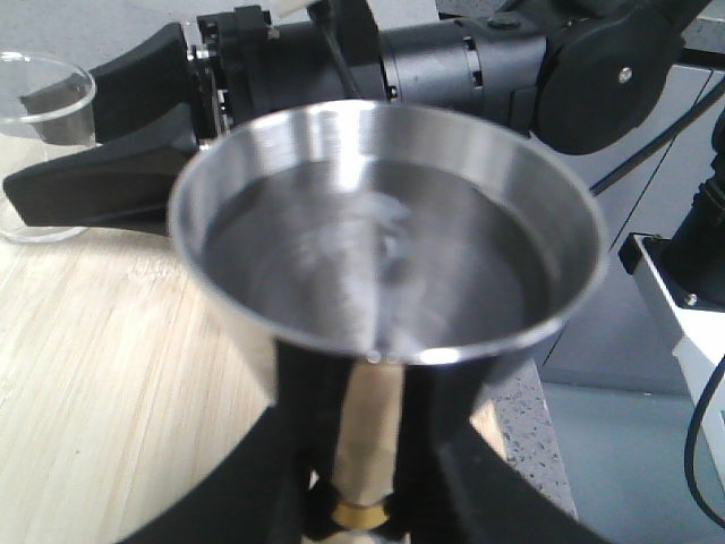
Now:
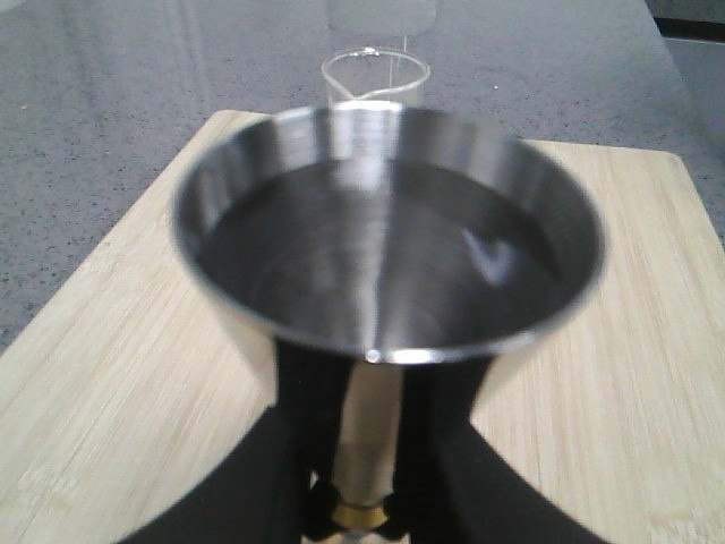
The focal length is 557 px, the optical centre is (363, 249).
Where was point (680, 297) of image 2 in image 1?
hidden
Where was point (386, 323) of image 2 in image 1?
moved
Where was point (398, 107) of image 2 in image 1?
moved
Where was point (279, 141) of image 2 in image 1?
moved
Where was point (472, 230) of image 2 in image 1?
moved
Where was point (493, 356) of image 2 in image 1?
on the gripper
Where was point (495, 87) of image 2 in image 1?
hidden
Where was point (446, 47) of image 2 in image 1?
hidden
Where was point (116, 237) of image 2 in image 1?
out of view
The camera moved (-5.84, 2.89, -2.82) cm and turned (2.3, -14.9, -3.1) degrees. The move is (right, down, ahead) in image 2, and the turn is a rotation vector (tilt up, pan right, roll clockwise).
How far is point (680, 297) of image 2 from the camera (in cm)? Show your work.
In image 1: hidden, so can't triangulate
Depth ≈ 23.0 cm
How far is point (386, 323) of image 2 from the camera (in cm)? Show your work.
In image 1: it moved, so can't triangulate
Depth ≈ 9.3 cm
